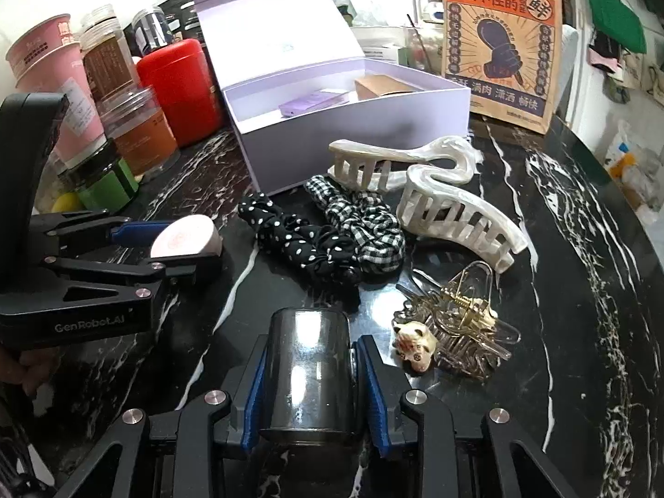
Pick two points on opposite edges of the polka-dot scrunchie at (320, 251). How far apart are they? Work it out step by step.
Actual size ≈ 2.4 cm
Edge pixels: (287, 262), (310, 224)
Apparent size = sqrt((310 - 287)^2 + (262 - 224)^2) = 44 px
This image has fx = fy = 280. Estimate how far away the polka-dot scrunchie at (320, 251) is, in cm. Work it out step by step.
Distance = focal length * actual size / apparent size = 280 * 2.4 / 44 = 15.3 cm
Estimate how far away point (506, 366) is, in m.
0.108
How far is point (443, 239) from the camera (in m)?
0.165
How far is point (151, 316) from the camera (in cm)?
11.0
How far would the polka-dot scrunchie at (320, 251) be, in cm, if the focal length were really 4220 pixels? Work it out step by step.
Distance = focal length * actual size / apparent size = 4220 * 2.4 / 44 = 230.2 cm
